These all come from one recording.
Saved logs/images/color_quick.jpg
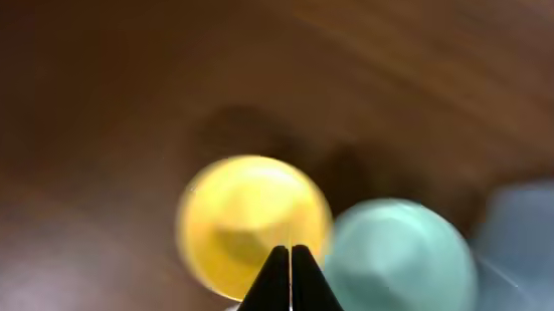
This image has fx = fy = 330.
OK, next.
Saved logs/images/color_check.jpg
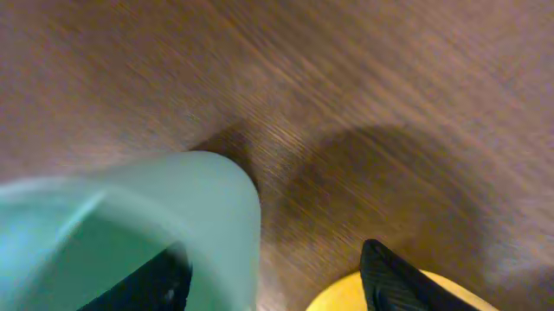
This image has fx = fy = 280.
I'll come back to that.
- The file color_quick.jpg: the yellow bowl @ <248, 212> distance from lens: 31.7 cm
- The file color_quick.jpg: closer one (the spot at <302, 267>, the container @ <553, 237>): the spot at <302, 267>
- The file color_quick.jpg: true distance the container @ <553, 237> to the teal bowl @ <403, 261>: 13.9 cm
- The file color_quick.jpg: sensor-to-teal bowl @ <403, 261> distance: 30.1 cm
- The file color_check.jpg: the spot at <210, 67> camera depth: 13.1 cm
